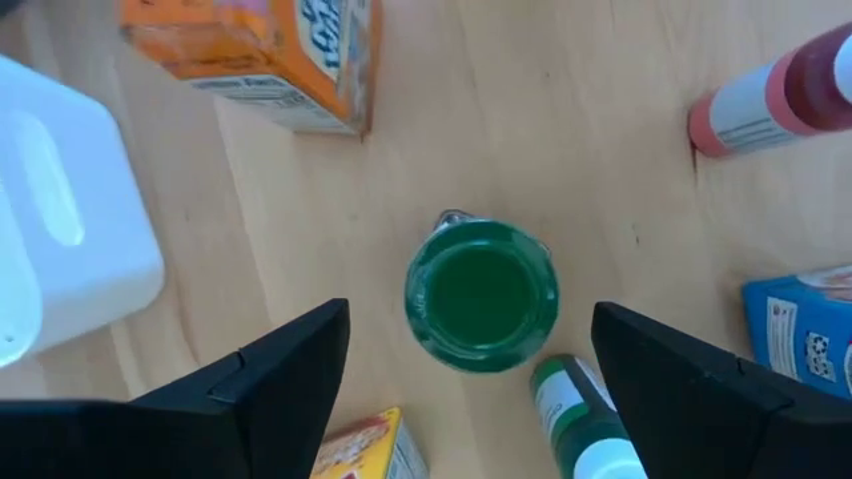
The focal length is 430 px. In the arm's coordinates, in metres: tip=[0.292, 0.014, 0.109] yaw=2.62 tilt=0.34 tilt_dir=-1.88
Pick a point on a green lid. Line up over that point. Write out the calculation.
Green lid: at (481, 296)
Spot straight below the gripper: (469, 310)
Offset right in the picture ≈ 0.003 m
Offset up in the picture ≈ 0.004 m
Picture right, in the arm's axes = (cos(yaw), sin(yaw)) = (cos(2.62), sin(2.62)) = (-0.867, 0.498)
Picture up, in the arm's axes = (-sin(yaw), cos(yaw)) = (-0.498, -0.867)
Move = offset right × picture right + offset up × picture up = 0.003 × (-0.867, 0.498) + 0.004 × (-0.498, -0.867) = (-0.005, -0.002) m
New position = tip + move = (0.292, 0.014) + (-0.005, -0.002) = (0.287, 0.012) m
Length of the move = √((-0.005)² + (-0.002)²) = 0.005 m
Lined up before moving (within 0.02 m)? 0.005 < 0.02, so yes
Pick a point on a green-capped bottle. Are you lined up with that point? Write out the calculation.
Green-capped bottle: at (578, 419)
Spot straight below the gripper: (469, 310)
Offset right in the picture ≈ 0.042 m
Offset up in the picture ≈ -0.049 m
Picture right, in the arm's axes = (cos(yaw), sin(yaw)) = (cos(2.62), sin(2.62)) = (-0.867, 0.498)
Picture up, in the arm's axes = (-sin(yaw), cos(yaw)) = (-0.498, -0.867)
Move = offset right × picture right + offset up × picture up = 0.042 × (-0.867, 0.498) + (-0.049) × (-0.498, -0.867) = (-0.012, 0.063) m
New position = tip + move = (0.292, 0.014) + (-0.012, 0.063) = (0.280, 0.077) m
Length of the move = √((-0.012)² + 0.063²) = 0.064 m
Lined up (within 0.02 m)? 0.064 ≥ 0.02, so no
